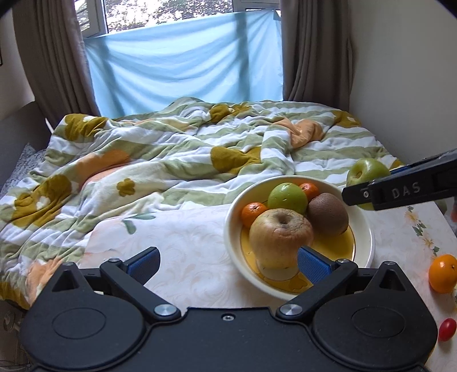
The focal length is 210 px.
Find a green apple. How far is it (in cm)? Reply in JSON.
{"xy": [286, 196], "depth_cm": 26.1}
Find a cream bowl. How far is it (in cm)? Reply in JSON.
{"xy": [370, 232], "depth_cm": 22.7}
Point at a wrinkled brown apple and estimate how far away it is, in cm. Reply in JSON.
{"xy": [281, 237], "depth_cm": 19.9}
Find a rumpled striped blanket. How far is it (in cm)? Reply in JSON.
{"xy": [171, 160], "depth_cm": 67.9}
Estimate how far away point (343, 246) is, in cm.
24.7
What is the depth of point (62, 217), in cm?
59.7
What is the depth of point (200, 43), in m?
1.048
